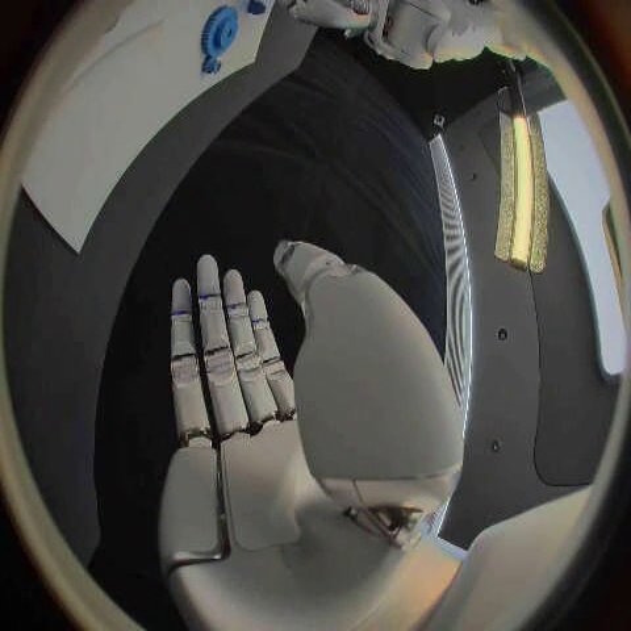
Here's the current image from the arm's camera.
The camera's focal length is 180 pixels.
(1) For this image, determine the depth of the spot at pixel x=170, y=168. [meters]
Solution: 0.187 m
